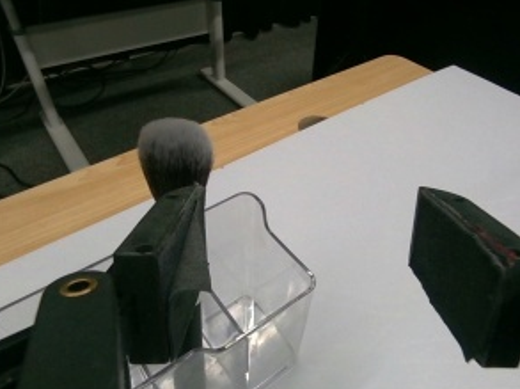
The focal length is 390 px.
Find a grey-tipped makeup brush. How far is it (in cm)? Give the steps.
Location: (174, 151)
Edge pixels: (140, 164), (210, 144)
Apparent span = sqrt((210 - 140)^2 + (164 - 144)^2) = 73 px
True span: about 2.9 cm
Depth = focal length * true span / apparent span = 390 * 2.9 / 73 = 15.5 cm
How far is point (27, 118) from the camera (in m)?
1.62
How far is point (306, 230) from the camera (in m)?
0.33
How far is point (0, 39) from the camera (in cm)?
156.3
